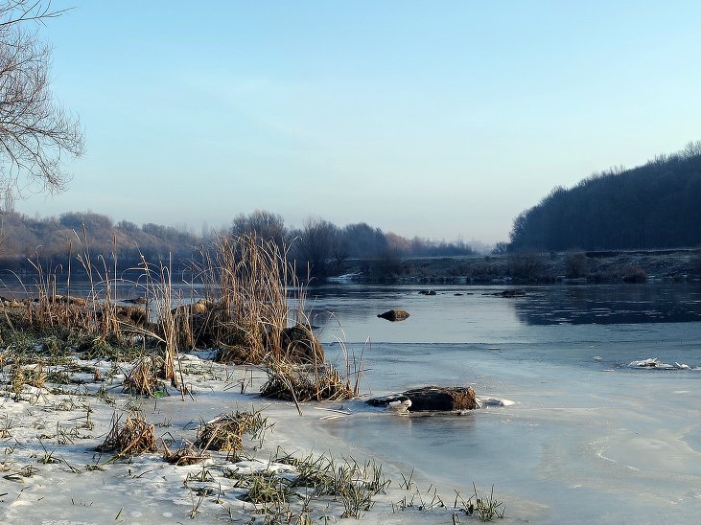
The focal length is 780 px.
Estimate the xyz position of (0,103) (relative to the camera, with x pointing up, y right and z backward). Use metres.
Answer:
(1.38, -3.04, -6.56)

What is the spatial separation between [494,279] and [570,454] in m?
53.6

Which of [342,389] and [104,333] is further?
[104,333]

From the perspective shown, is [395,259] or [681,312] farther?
[395,259]

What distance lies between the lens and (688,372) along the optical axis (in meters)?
11.5

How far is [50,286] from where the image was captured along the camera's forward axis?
14431mm

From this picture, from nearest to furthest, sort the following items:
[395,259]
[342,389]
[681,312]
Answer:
[342,389]
[681,312]
[395,259]

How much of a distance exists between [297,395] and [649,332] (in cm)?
1227

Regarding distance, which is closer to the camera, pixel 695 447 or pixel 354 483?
pixel 354 483

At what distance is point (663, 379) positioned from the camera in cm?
1066

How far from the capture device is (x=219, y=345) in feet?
39.0

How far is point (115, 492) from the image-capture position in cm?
439

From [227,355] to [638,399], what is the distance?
18.2 ft

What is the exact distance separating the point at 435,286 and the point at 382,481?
43.6m

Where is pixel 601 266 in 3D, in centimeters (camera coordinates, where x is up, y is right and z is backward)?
(-33, 1912, -6108)

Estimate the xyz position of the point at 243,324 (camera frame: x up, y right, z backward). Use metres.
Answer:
(-0.94, -1.63, -11.69)

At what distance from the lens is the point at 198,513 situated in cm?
414

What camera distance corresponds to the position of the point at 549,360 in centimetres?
1317

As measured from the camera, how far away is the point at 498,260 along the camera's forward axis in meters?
74.6

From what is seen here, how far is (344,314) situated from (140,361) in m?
17.4

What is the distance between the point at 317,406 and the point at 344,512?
145 inches

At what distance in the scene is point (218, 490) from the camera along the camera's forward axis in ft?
14.9

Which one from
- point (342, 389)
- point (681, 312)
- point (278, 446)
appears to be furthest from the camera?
point (681, 312)
